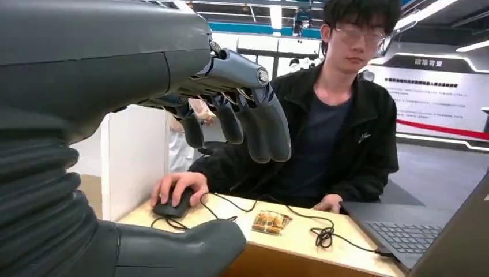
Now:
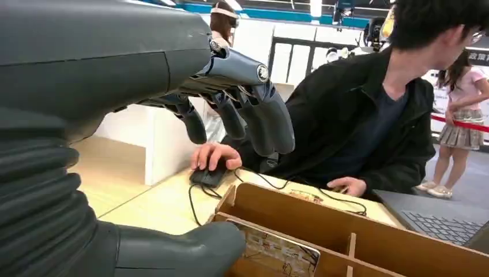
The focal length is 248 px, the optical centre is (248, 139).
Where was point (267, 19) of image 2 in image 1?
[230, 32]
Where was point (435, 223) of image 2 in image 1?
[397, 231]
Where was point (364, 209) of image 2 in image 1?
[331, 225]
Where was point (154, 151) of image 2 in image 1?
[110, 187]
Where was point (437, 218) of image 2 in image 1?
[399, 226]
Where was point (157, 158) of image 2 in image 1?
[115, 193]
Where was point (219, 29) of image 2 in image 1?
hidden
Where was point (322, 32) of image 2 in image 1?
[284, 43]
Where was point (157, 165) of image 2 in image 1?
[115, 201]
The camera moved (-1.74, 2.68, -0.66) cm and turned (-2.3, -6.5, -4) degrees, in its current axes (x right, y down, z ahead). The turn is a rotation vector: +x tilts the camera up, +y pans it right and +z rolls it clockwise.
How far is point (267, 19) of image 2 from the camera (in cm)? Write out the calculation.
Same point in image 1: (230, 32)
Lens distortion: small
Without the rotation = (230, 32) rotated by (2.3, 6.5, 4) degrees = (266, 20)
Shift in x = 266 − 267 = -1 px, too small to triangulate
Depth ≈ 522.0 cm
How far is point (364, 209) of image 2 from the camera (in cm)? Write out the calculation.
Same point in image 1: (331, 225)
Lens distortion: small
Without the rotation = (331, 225) rotated by (2.3, 6.5, 4) degrees = (356, 224)
Shift in y = 224 − 209 = 15 px
Pixels from centre = 224 − 139 = 85 px
Depth = (focal length × move down − pixels from centre × move ahead) ÷ shift = (248 × 2.68 − 85 × (-0.66)) ÷ 15 = (664.64 − (-56.1)) ÷ 15 = 720.74 ÷ 15 = 48.0 cm
